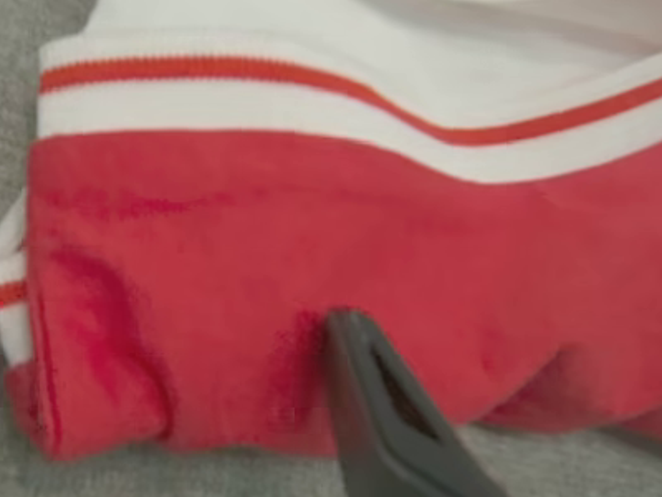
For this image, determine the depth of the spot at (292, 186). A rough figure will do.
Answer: 5 inches
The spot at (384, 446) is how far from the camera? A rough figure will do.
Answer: 3 inches
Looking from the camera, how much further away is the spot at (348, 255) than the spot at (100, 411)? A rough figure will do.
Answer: 1 inch
